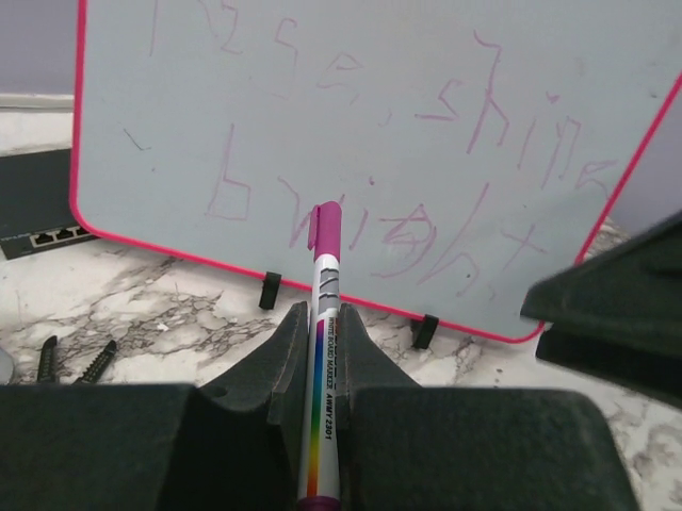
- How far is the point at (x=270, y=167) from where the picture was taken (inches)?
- Approximately 12.7 in.
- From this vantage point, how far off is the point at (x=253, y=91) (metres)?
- Looks like 0.299 m.
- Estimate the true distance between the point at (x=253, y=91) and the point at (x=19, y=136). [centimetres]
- It's about 29.1 cm.
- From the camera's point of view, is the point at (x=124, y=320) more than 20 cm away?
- yep
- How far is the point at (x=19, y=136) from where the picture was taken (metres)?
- Around 0.421 m.
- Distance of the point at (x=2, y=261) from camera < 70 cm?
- yep
